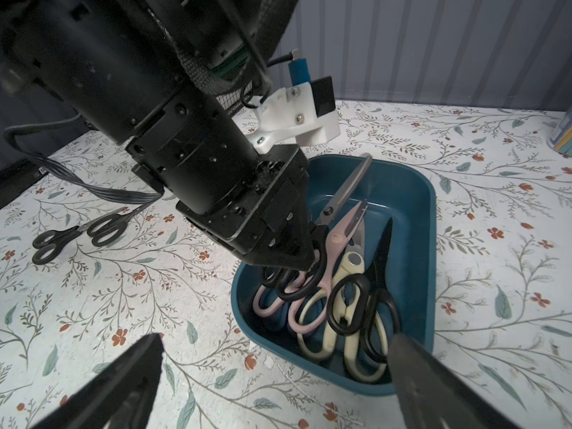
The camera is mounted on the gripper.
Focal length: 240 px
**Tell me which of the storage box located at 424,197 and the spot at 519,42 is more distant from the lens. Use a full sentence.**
Comparing the storage box located at 424,197 with the spot at 519,42, the object at greater depth is the spot at 519,42.

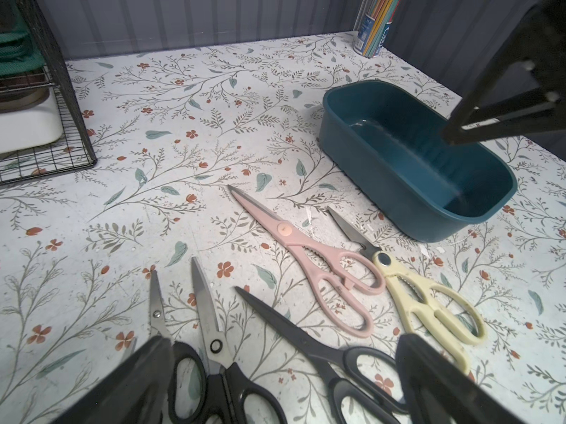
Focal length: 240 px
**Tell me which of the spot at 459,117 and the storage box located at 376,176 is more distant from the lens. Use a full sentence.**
Comparing the spot at 459,117 with the storage box located at 376,176, the object at greater depth is the storage box located at 376,176.

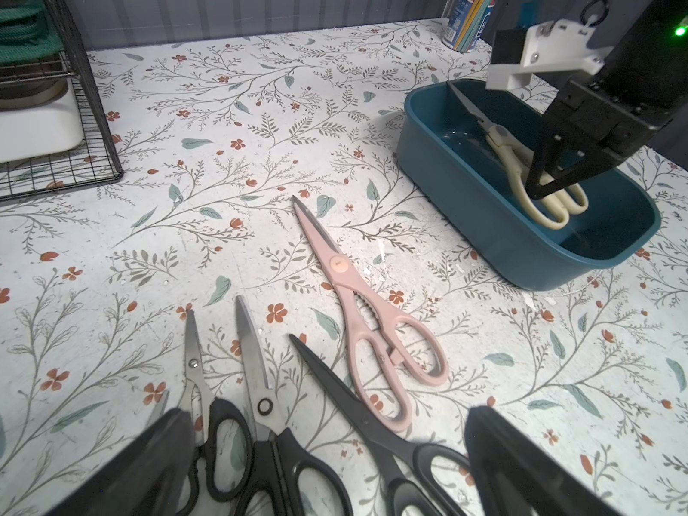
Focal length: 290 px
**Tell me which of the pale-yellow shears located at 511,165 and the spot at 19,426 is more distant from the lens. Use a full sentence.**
Comparing the pale-yellow shears located at 511,165 with the spot at 19,426, the object at greater depth is the pale-yellow shears located at 511,165.

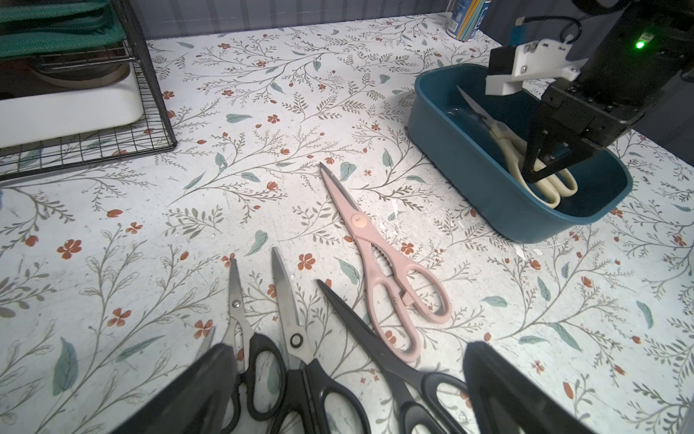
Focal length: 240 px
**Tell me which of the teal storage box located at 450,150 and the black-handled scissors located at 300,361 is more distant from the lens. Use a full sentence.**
Comparing the teal storage box located at 450,150 with the black-handled scissors located at 300,361, the object at greater depth is the teal storage box.

